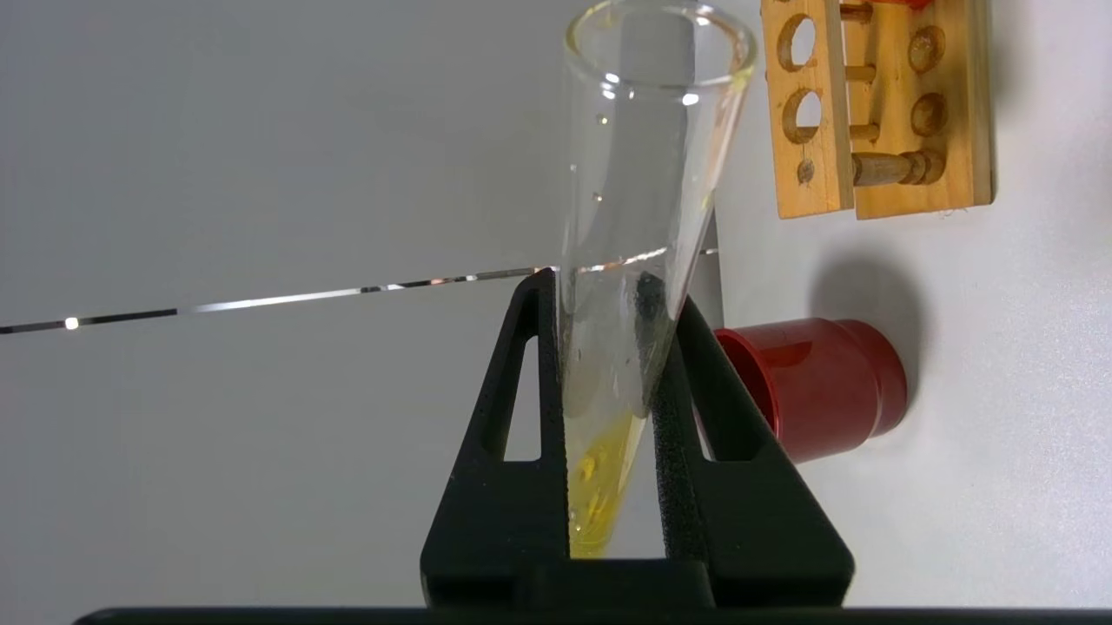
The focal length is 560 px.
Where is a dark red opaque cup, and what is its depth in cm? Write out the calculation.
Location: (820, 370)
Edges: (794, 320), (857, 446)
Size in the image = sqrt((857 - 794)^2 + (446 - 320)^2) = 141 px
True size ≈ 7.4 cm
Depth = focal length * true size / size in the image = 560 * 7.4 / 141 = 29.4 cm
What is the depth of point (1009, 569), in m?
0.264
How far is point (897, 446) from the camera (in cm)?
31.4
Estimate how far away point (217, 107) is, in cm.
35.5
